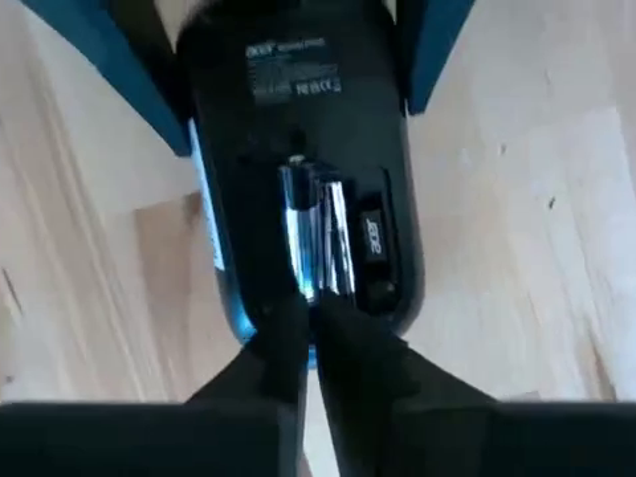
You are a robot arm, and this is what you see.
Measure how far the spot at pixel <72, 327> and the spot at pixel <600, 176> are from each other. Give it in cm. 18.9 centimetres
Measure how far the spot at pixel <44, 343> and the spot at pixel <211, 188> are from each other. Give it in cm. 9.5 centimetres
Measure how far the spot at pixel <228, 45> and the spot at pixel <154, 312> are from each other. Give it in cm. 9.3 centimetres
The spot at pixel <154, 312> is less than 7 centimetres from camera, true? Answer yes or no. no
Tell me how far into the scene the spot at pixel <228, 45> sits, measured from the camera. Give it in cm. 10.7 centimetres
